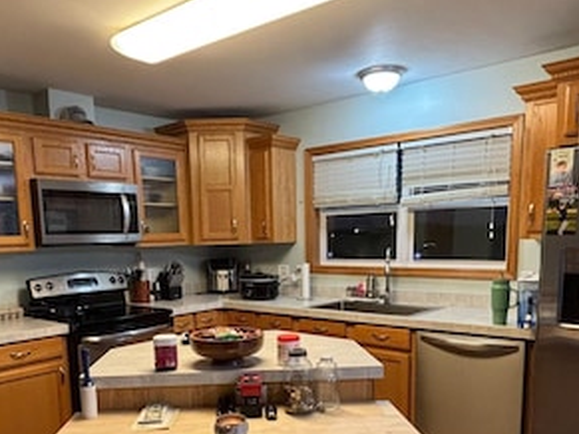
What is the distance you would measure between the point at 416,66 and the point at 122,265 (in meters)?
2.54

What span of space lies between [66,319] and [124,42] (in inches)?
66.5

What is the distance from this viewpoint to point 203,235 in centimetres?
413

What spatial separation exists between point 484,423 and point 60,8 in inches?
117

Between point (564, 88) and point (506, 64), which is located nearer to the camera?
point (564, 88)

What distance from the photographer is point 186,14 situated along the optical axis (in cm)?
236

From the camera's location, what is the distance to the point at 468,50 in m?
3.22

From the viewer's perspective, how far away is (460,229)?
3.70 metres

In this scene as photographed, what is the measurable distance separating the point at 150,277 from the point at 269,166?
52.8 inches

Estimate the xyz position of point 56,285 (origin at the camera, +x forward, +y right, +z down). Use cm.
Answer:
(346, -165, 50)

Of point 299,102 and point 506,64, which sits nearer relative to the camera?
point 506,64

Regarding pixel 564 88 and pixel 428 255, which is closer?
pixel 564 88

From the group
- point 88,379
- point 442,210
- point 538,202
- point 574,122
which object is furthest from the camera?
point 442,210

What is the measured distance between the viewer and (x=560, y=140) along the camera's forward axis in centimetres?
268

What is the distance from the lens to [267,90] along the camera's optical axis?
3.81m

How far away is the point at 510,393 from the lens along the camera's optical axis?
8.96 feet

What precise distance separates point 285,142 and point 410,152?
40.2 inches

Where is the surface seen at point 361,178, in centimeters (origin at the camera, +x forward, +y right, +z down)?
(409, 52, -25)

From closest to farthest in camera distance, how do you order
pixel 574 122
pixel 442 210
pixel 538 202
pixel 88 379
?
1. pixel 88 379
2. pixel 574 122
3. pixel 538 202
4. pixel 442 210

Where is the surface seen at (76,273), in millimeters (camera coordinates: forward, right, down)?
(3652, -1588, 436)

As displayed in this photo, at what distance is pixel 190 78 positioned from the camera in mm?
3418

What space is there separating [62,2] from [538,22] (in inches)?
88.4

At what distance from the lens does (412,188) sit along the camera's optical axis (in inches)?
152
